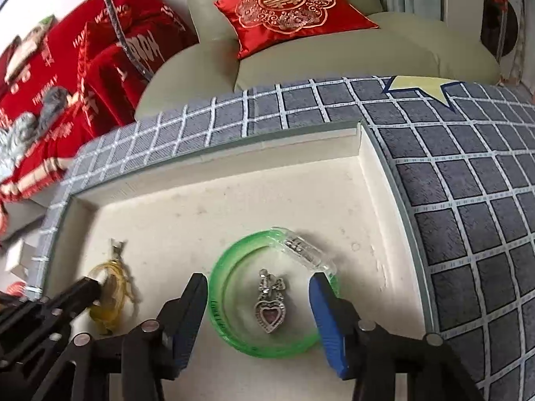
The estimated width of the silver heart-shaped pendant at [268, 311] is 1.7cm.
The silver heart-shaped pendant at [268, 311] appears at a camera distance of 13.0cm.
